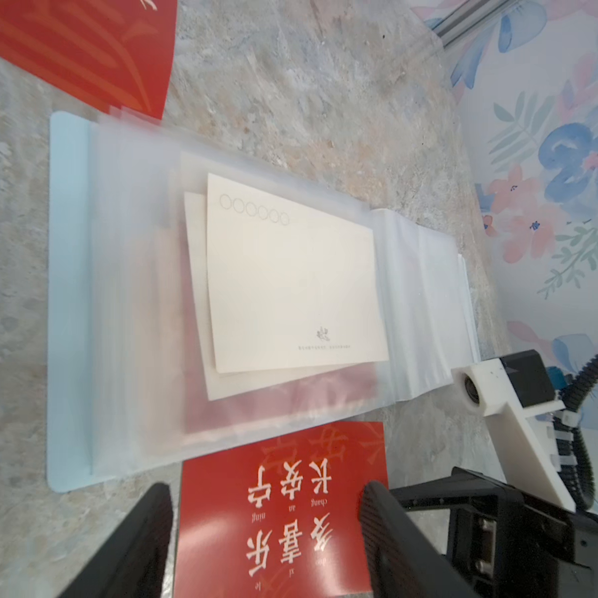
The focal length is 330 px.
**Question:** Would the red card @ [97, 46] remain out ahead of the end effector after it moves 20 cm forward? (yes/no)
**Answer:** no

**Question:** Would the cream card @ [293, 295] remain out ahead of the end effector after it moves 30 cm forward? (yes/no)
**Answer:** no

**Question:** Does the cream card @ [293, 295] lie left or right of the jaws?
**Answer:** right

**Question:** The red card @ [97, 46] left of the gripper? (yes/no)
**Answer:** yes

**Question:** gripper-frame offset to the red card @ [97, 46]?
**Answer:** 7.9 cm left, 11.8 cm up, 12.7 cm forward

